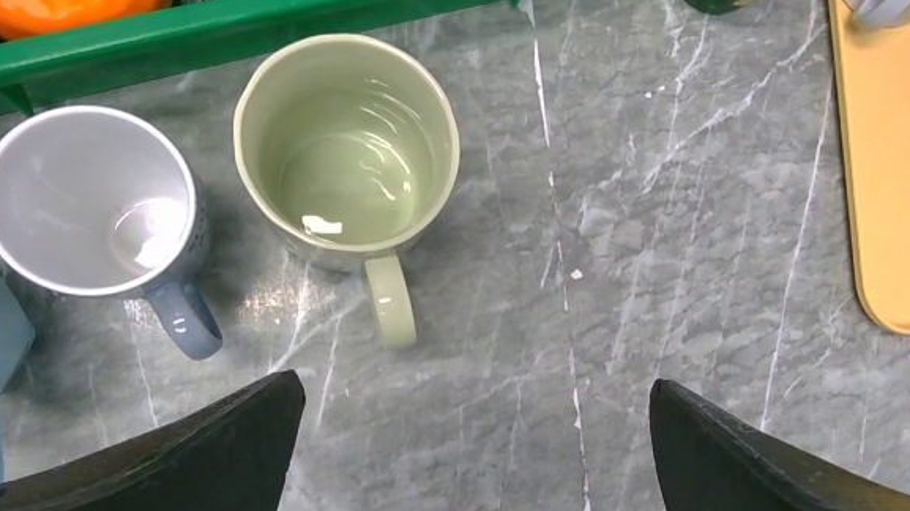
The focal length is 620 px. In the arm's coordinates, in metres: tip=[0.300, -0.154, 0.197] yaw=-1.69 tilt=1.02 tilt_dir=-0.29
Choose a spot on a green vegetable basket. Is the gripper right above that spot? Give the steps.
Green vegetable basket: at (52, 68)
Spot straight below the gripper: (393, 387)
Offset right in the image ~ -0.147 m
Offset up in the image ~ 0.125 m
Image right, in the arm's axes = (cos(yaw), sin(yaw)) = (cos(-1.69), sin(-1.69)) = (-0.119, -0.993)
Image up, in the arm's axes = (-sin(yaw), cos(yaw)) = (0.993, -0.119)
Move = offset right * image right + offset up * image up = -0.147 * (-0.119, -0.993) + 0.125 * (0.993, -0.119) = (0.142, 0.131) m
New position = tip + move = (0.300, -0.154) + (0.142, 0.131) = (0.442, -0.023) m
Distance to move = sqrt(0.142**2 + 0.131**2) = 0.193 m
Lined up (within 0.02 m)? 0.193 >= 0.02, so no
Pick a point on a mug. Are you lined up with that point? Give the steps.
Mug: at (347, 147)
Spot straight below the gripper: (393, 387)
Offset right in the image ~ -0.029 m
Offset up in the image ~ 0.126 m
Image right, in the arm's axes = (cos(yaw), sin(yaw)) = (cos(-1.69), sin(-1.69)) = (-0.119, -0.993)
Image up, in the arm's axes = (-sin(yaw), cos(yaw)) = (0.993, -0.119)
Move = offset right * image right + offset up * image up = -0.029 * (-0.119, -0.993) + 0.126 * (0.993, -0.119) = (0.129, 0.014) m
New position = tip + move = (0.300, -0.154) + (0.129, 0.014) = (0.429, -0.140) m
Distance to move = sqrt(0.129**2 + 0.014**2) = 0.130 m
Lined up (within 0.02 m)? 0.130 >= 0.02, so no
